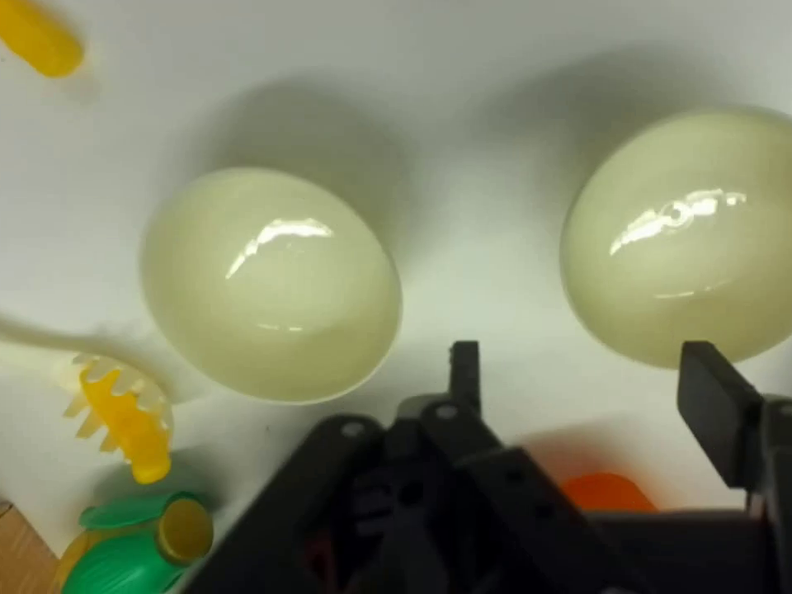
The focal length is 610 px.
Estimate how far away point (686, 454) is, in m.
0.257
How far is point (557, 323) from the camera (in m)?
0.230
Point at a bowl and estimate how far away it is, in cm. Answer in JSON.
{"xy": [270, 279], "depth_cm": 22.7}
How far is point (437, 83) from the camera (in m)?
0.191
